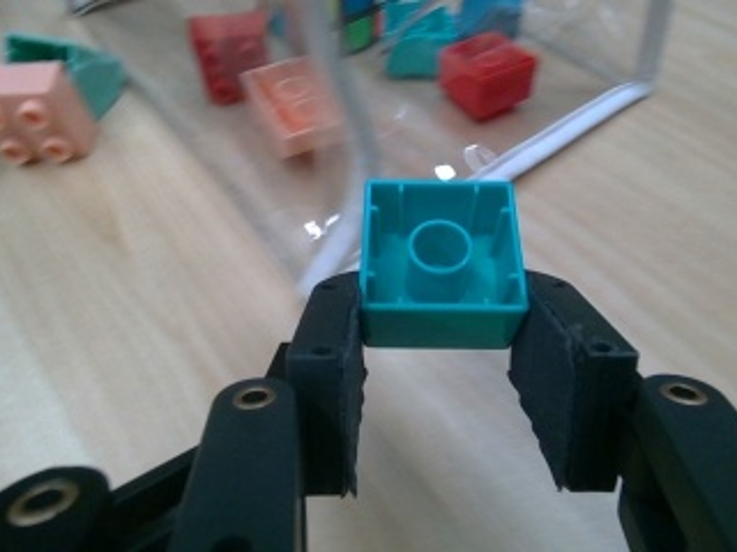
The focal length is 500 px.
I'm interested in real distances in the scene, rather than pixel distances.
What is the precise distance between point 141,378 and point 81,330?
1.16 inches

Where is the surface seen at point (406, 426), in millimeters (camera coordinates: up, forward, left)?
(-44, 146, -11)

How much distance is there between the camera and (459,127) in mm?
224

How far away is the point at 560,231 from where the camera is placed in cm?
18.8

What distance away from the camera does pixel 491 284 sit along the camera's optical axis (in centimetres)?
9.3

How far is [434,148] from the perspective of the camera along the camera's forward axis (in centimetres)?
21.6

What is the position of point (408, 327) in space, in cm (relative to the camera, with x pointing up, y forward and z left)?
(-0.9, 8.9, -0.7)

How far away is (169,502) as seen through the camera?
6.3 cm

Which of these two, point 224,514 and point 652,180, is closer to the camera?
point 224,514

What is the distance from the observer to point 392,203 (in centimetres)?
9.4

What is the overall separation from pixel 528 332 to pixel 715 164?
0.606 ft

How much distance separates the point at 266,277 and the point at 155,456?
66mm

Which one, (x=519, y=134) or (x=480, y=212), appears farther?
(x=519, y=134)

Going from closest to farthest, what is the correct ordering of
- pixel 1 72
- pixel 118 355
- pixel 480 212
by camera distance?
1. pixel 480 212
2. pixel 118 355
3. pixel 1 72

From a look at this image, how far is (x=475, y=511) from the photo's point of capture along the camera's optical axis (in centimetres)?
13.2

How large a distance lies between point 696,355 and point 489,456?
0.078 meters

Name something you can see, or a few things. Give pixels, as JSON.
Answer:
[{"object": "teal brick", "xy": [441, 263]}]

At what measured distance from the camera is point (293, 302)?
0.566 ft
